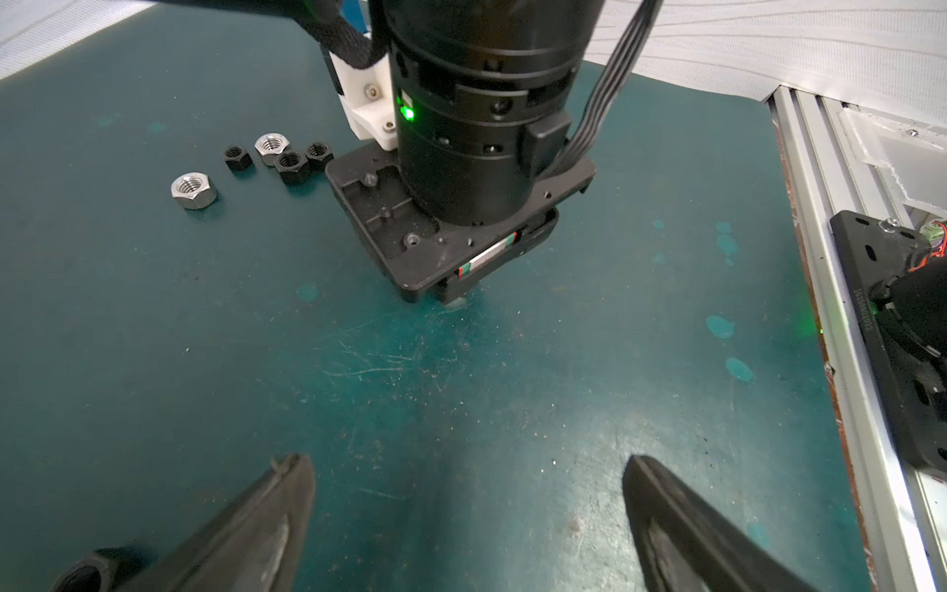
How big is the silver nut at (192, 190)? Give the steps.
Real size ~ 3.0 cm
Opposite edges: (183, 175), (204, 209)
Apparent size = sqrt((204 - 183)**2 + (209 - 175)**2) = 40 px
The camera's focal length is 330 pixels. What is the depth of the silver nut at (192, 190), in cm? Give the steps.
Depth = focal length * real size / apparent size = 330 * 3.0 / 40 = 24.8 cm
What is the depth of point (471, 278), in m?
0.151
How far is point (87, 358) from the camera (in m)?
0.182
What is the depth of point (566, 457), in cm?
17.7
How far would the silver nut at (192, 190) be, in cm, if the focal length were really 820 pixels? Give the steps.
Depth = focal length * real size / apparent size = 820 * 3.0 / 40 = 61.5 cm
